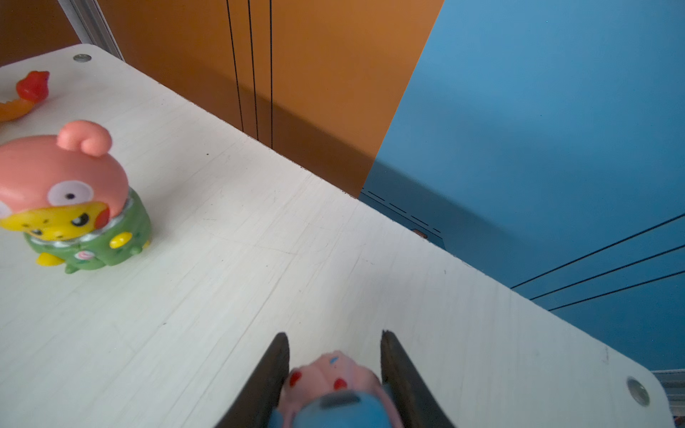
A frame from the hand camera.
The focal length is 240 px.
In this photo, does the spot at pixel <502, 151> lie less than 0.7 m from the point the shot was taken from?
Yes.
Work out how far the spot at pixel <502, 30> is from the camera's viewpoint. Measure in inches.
It's about 8.9 in away.
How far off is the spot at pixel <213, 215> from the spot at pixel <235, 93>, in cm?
About 37.3 cm, straight-line.
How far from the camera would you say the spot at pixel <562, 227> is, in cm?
Looks like 32.4 cm.
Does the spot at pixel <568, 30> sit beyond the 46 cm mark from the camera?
No.
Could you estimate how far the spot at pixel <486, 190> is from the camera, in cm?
It's about 33.9 cm away.
